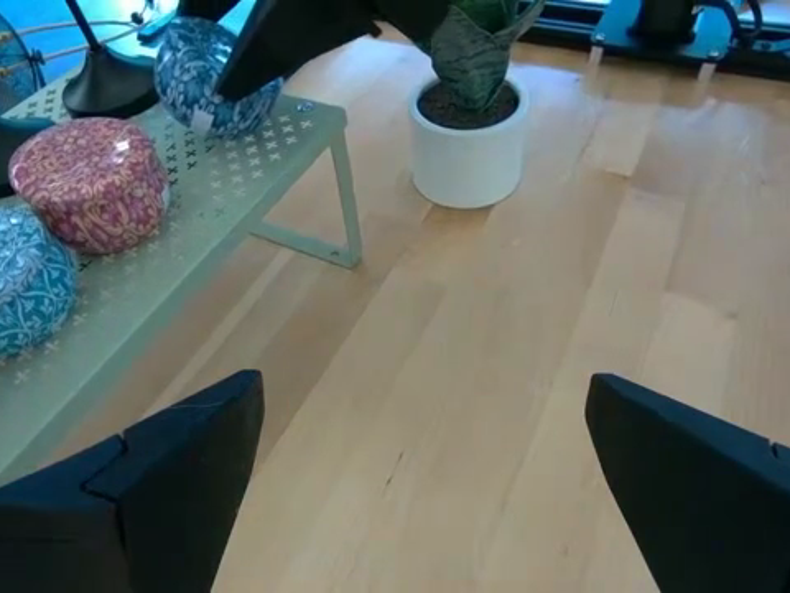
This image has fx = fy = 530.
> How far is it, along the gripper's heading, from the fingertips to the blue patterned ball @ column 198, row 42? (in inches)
7.6 inches.
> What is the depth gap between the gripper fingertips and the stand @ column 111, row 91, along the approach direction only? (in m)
0.255 meters.
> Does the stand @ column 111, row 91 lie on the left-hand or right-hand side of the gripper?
Left.
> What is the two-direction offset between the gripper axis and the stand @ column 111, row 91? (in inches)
Left by 6.8 inches, up by 2.6 inches.
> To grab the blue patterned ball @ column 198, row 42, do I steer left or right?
Left.
